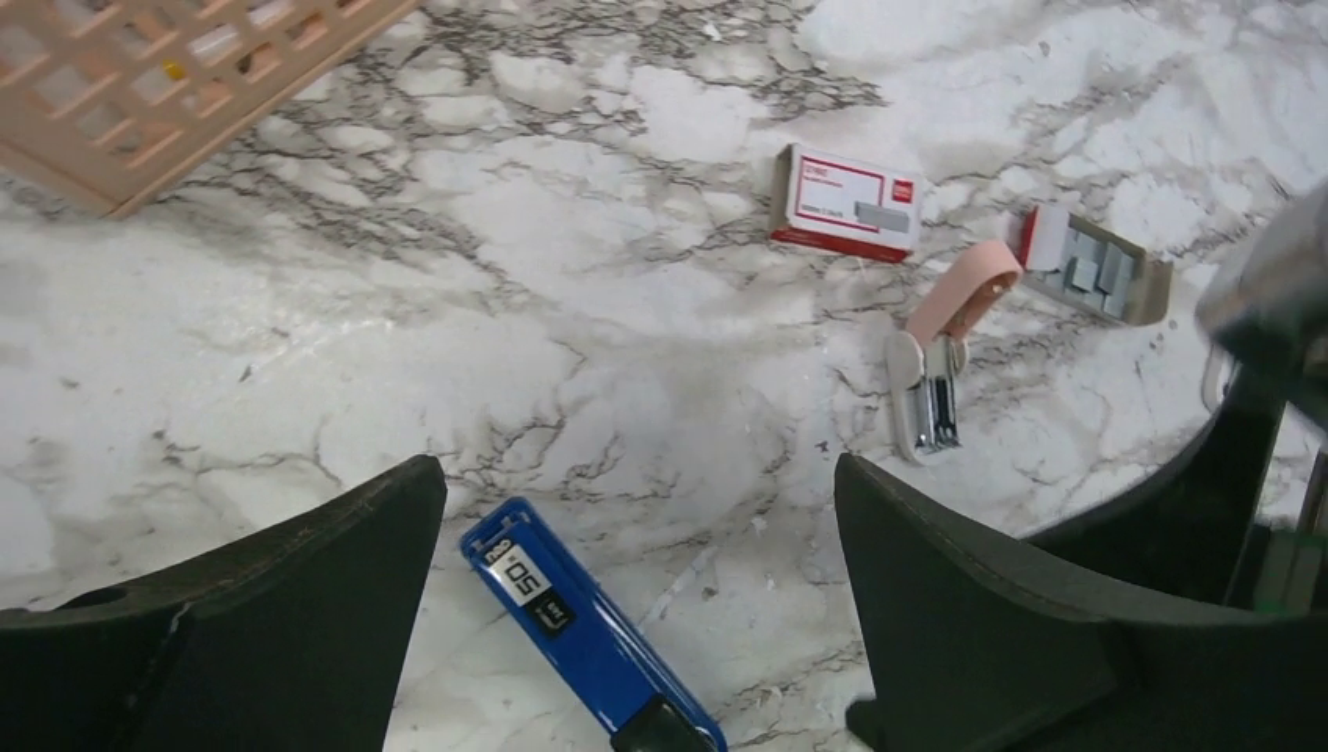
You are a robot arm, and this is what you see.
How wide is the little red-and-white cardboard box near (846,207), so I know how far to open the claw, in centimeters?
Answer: 4.1 cm
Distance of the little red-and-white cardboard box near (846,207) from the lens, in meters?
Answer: 0.303 m
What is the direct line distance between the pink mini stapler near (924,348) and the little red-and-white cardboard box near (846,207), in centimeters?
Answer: 7.2 cm
